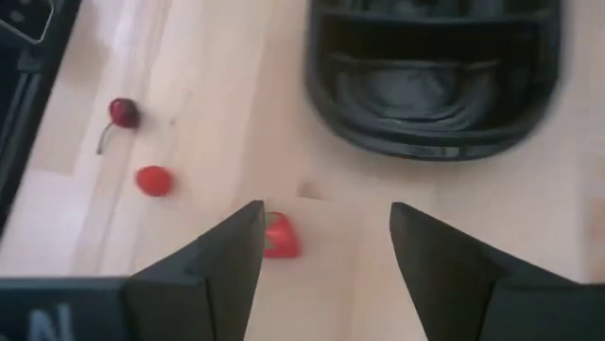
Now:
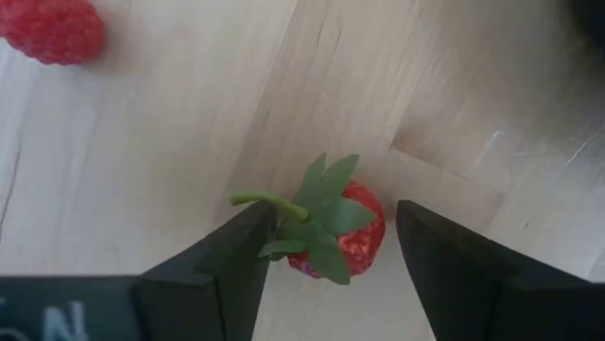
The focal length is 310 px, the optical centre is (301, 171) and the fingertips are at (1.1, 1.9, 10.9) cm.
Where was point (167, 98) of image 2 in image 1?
[202, 201]
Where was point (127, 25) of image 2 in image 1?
[183, 176]
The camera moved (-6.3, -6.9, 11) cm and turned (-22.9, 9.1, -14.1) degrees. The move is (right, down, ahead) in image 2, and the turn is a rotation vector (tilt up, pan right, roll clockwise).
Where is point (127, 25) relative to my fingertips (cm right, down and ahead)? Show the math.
Same point in image 1: (183, 176)
Lens distortion: small
Corrected for the turn = (183, 176) rotated by (22.9, -9.1, 14.1) degrees = (126, -1)
Disparity in y = -1 − 25 = -26 px
Pixels from centre = -1 − 171 = -172 px
Depth = (focal length × move down − pixels from centre × move ahead) / disparity = (310 × (-6.9) − (-172) × 11) / (-26) = (-2139 − (-1892)) / (-26) = -247 / (-26) = 9.5 cm
Right of the camera = (x − centre x) × depth / focal length = (127 − 301) × 9.5 / 310 = -5.3 cm
Down from the camera = (y − centre y) × depth / focal length = (25 − 171) × 9.5 / 310 = -4.5 cm
From the fingertips = (right, down, depth) − fingertips = (-5.3, -4.5, 9.5) − (1.1, 1.9, 10.9) = (-6.4, -6.4, -1.4) cm
Between the fingers? no
